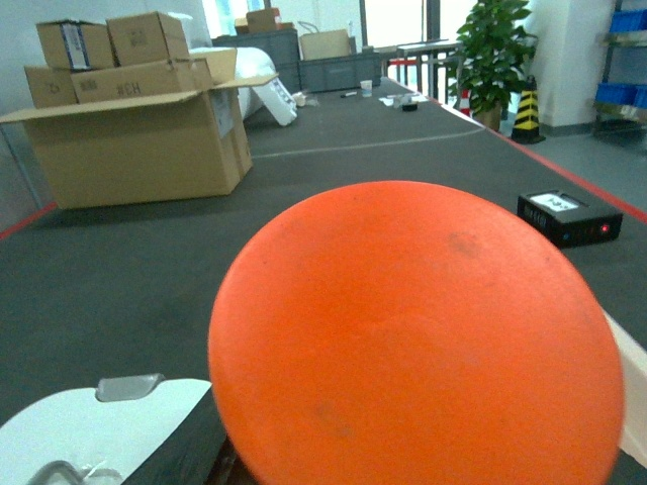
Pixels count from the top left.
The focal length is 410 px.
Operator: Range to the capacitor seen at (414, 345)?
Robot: 6.3 centimetres
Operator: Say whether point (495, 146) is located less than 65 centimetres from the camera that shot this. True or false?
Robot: False
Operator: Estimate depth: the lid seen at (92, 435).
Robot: 37.2 centimetres
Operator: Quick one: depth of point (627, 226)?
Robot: 65.2 centimetres
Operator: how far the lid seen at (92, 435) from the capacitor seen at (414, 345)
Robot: 41.5 centimetres
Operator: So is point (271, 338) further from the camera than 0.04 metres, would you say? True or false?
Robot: True
